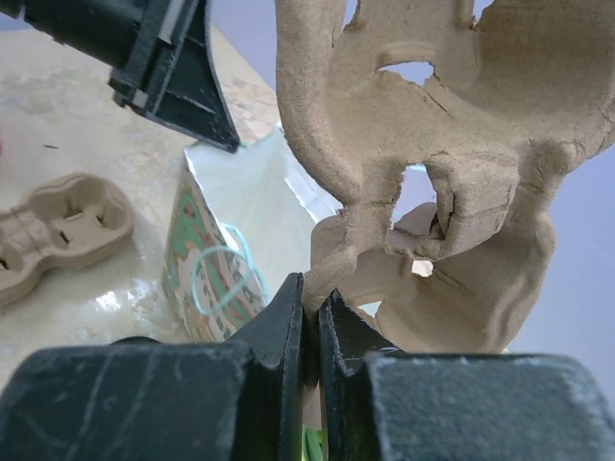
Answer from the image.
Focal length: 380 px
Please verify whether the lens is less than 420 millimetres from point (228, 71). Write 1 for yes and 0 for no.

0

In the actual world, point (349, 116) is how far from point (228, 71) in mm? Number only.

749

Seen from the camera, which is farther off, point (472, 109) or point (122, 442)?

point (472, 109)

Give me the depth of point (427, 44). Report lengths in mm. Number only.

107

